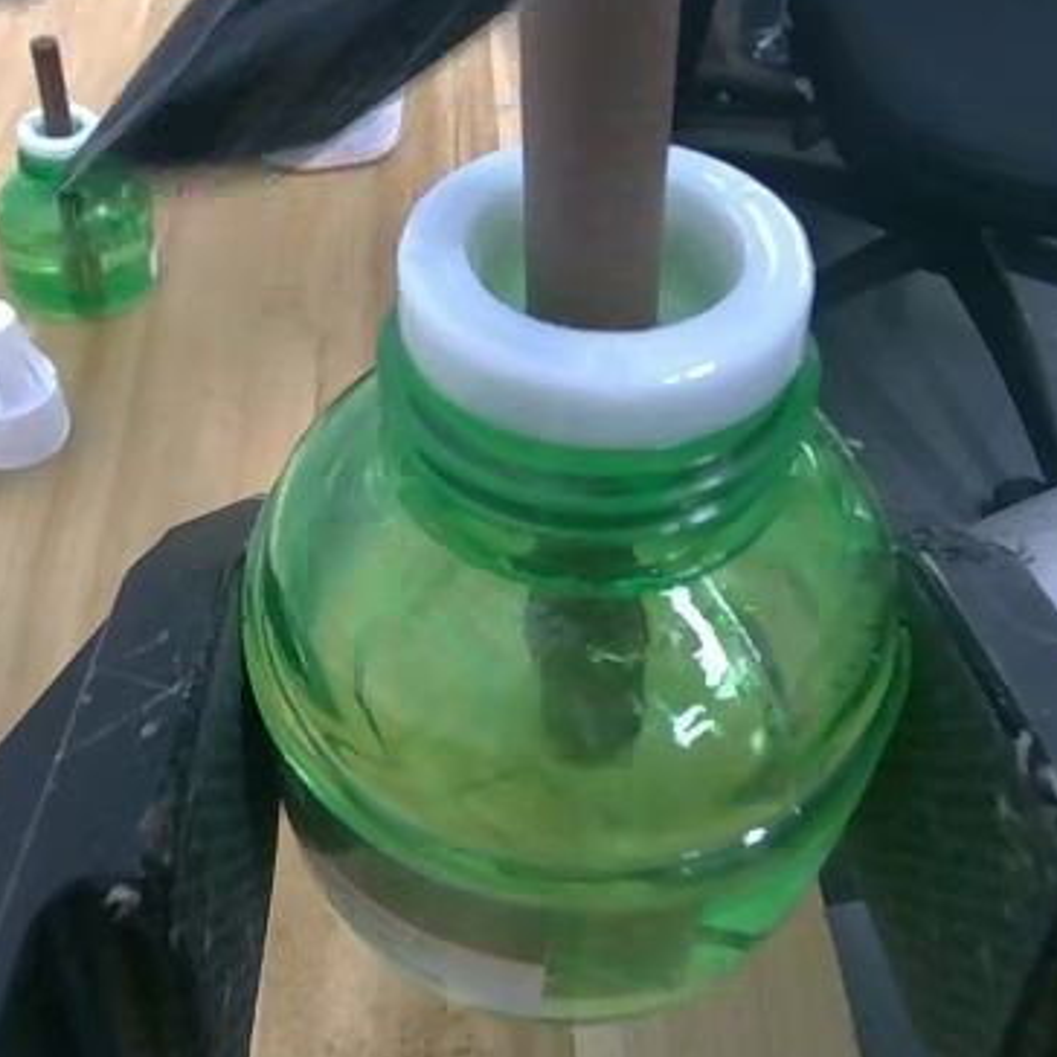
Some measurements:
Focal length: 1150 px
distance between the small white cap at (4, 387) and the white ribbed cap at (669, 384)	24cm.
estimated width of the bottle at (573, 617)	4cm.
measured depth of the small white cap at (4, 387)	27cm.
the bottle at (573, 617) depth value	6cm.
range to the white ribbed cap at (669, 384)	6cm.
